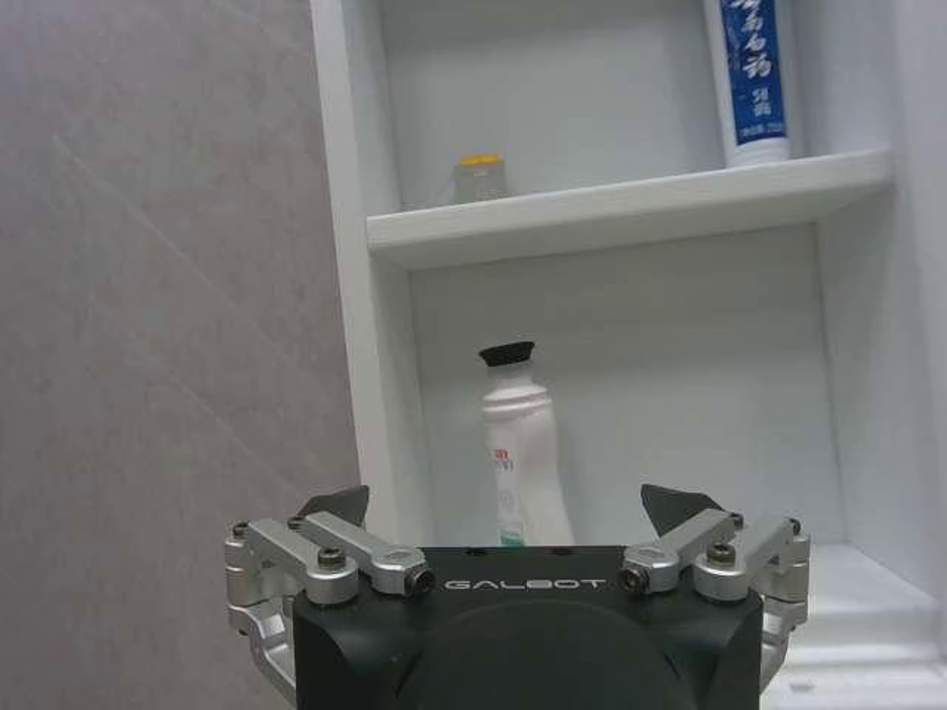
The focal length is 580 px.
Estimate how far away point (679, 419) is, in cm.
38.9
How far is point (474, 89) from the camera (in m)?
0.405
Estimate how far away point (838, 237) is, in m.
0.344
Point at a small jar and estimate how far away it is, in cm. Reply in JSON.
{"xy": [480, 179], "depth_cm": 37.3}
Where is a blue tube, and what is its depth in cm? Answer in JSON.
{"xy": [758, 73], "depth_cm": 33.8}
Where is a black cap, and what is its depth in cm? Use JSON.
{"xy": [508, 354], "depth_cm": 33.3}
